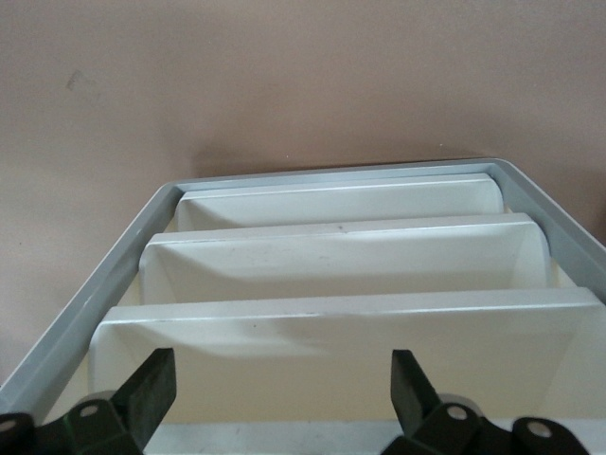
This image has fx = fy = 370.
end effector lateral offset to the metal bolt located at (537, 428):
Right: 3 inches
